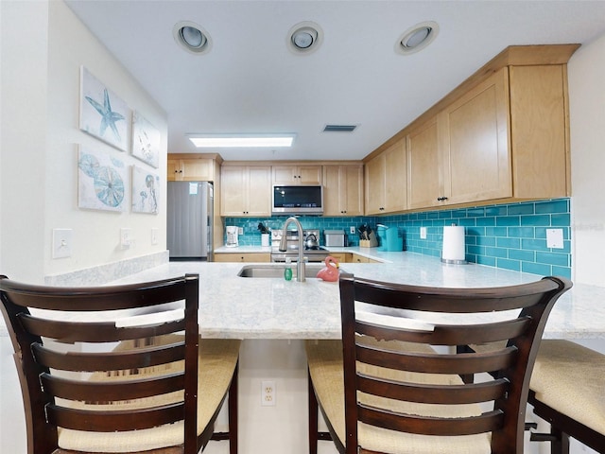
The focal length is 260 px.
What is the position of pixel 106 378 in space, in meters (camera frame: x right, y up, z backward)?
(-0.64, -0.49, -0.85)

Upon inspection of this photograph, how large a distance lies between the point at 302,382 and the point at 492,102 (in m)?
1.86

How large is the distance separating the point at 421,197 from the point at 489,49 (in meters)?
1.15

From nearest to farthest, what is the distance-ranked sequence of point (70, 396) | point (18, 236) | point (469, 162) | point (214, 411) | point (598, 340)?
point (70, 396) < point (214, 411) < point (18, 236) < point (598, 340) < point (469, 162)

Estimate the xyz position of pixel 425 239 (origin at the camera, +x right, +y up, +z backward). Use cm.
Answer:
(135, -14, -284)

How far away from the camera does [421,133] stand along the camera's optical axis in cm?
228

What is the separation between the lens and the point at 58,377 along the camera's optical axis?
604 millimetres

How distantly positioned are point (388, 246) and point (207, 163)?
8.35 feet

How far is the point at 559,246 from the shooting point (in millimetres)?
1465

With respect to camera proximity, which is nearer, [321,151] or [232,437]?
[232,437]

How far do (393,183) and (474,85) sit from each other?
4.19 ft

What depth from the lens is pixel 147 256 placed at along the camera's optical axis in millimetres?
1812

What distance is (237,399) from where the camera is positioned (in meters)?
1.13

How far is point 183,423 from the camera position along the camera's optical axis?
65cm

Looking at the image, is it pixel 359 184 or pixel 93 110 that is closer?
pixel 93 110

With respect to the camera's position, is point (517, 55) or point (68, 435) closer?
point (68, 435)

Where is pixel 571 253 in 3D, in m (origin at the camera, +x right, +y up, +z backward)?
(1.45, -0.15, -1.41)

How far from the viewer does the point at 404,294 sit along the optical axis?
1.67 ft

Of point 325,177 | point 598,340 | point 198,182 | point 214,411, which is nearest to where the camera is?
point 214,411

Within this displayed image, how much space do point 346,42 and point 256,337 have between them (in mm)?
1444

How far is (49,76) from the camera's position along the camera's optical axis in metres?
1.04

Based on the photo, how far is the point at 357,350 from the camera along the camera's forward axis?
22.9 inches

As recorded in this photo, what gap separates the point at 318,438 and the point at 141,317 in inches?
36.8
